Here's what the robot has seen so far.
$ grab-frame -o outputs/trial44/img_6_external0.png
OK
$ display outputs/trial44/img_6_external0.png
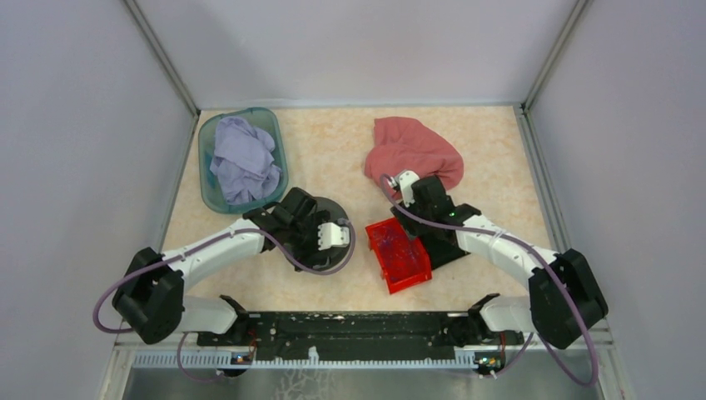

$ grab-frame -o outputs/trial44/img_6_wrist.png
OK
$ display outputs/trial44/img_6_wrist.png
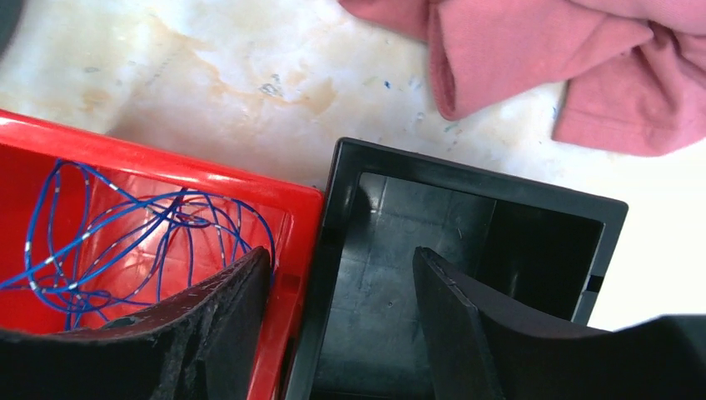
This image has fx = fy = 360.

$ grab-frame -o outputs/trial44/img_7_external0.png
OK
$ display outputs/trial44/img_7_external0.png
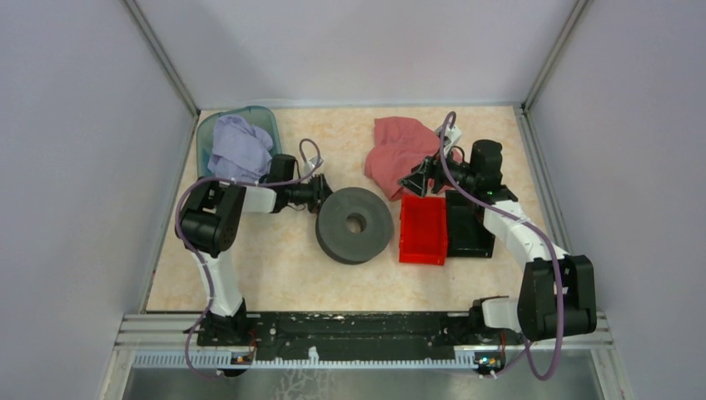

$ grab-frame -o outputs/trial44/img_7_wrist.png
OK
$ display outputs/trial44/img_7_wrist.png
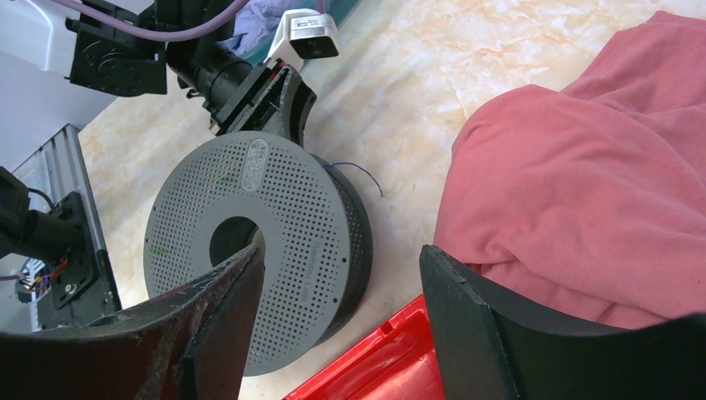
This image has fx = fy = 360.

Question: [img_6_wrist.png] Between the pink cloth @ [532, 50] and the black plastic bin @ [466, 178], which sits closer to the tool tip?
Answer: The black plastic bin

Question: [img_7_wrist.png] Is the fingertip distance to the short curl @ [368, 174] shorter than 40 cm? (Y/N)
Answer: Y

